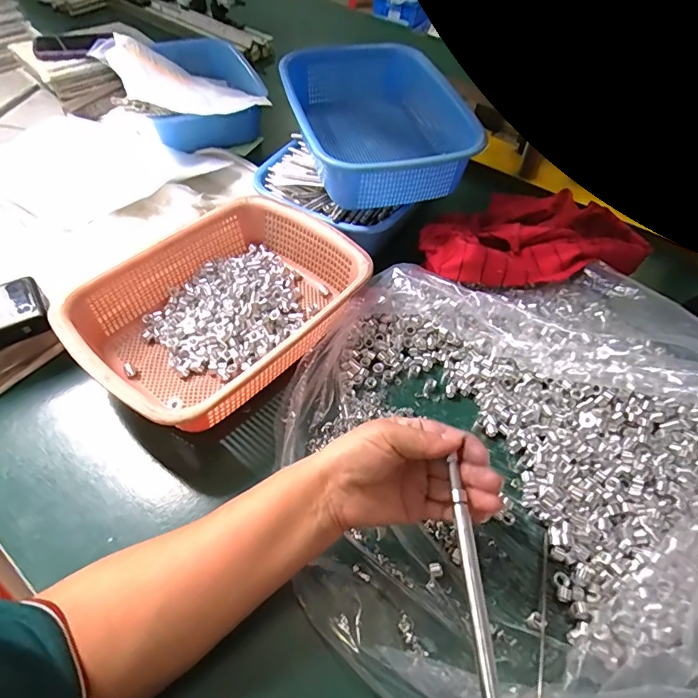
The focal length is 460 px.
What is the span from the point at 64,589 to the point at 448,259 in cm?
46.2

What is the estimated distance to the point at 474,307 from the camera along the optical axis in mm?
518

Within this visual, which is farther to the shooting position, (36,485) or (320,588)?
(36,485)

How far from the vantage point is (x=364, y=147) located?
0.612 meters

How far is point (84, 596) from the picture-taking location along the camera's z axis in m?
0.300

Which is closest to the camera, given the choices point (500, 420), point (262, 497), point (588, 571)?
point (262, 497)

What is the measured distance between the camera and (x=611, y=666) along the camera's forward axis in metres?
0.339

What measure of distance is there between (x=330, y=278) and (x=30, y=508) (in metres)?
0.374

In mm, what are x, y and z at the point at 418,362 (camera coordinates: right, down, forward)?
(78, 16, 514)

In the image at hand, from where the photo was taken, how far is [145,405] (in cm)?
38.6

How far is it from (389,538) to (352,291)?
0.240 metres

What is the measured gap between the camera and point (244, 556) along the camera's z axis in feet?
1.043

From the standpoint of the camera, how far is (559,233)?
0.545m

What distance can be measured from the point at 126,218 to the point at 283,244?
8.15 inches

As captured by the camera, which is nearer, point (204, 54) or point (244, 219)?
point (244, 219)

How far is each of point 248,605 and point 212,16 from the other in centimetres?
117.7

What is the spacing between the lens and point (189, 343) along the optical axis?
19.77 inches

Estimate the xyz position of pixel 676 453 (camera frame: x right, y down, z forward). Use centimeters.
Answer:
(29.9, 9.5, 42.0)

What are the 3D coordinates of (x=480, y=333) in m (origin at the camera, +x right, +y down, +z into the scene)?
(0.145, -0.017, 0.504)

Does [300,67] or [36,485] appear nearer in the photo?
[36,485]

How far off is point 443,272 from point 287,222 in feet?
0.668

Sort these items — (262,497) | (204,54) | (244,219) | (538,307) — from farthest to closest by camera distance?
(204,54), (244,219), (538,307), (262,497)

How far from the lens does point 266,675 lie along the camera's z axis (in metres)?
0.335
